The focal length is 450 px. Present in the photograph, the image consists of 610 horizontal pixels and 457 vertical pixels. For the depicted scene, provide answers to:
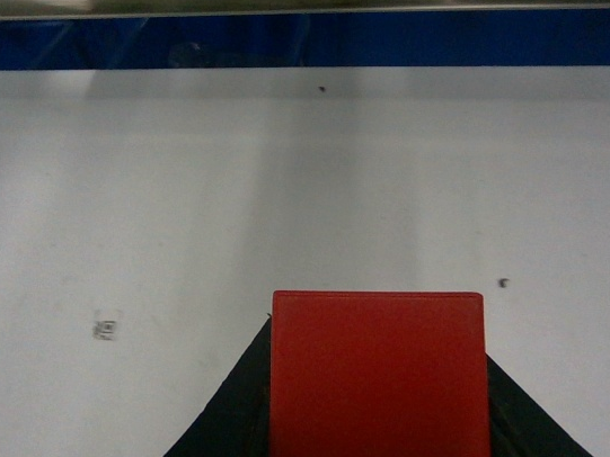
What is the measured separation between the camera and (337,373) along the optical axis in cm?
7.1

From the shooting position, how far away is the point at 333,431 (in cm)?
7.0

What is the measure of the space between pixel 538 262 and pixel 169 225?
244 mm

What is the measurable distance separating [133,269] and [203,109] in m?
0.146

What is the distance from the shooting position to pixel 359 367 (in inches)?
2.81

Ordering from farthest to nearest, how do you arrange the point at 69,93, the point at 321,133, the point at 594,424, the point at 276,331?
the point at 69,93
the point at 321,133
the point at 594,424
the point at 276,331

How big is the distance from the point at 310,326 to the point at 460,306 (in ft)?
0.081

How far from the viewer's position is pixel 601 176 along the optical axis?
0.294m

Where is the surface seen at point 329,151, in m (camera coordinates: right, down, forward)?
(0.019, -0.057, 0.334)

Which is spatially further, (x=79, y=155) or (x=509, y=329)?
(x=79, y=155)

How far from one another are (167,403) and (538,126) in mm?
309

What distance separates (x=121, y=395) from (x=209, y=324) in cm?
6.4

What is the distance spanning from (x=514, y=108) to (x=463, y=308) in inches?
12.10

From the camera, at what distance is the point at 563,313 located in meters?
0.255

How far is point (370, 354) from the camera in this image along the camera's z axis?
72 millimetres

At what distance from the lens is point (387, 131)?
33.6cm

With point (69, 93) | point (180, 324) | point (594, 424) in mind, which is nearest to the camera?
point (594, 424)

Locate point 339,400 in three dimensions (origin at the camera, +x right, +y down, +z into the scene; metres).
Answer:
(0.006, 0.027, 0.071)

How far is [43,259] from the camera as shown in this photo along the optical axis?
0.320 m

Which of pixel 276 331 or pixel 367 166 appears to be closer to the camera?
pixel 276 331

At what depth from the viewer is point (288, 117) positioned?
35.7 cm

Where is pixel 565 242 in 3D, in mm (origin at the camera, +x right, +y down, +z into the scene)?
(163, 9, 275)
